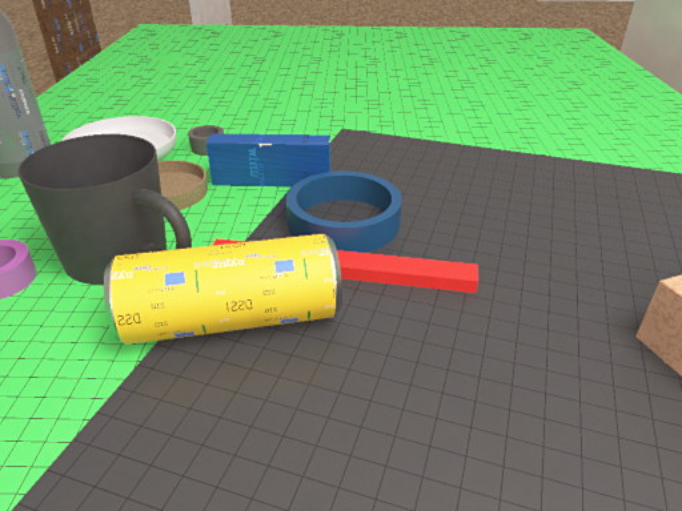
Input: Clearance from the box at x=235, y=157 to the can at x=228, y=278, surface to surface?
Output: 5.5 inches
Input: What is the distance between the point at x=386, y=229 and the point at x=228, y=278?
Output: 5.8 inches
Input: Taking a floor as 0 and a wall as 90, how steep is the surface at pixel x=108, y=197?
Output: 86 deg
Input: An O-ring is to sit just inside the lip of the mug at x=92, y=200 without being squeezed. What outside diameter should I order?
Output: 3.3 inches
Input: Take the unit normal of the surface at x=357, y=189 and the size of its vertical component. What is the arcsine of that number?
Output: 0 deg
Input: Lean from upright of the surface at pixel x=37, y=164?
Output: 4 deg
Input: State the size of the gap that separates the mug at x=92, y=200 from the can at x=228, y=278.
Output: 0.3 inches
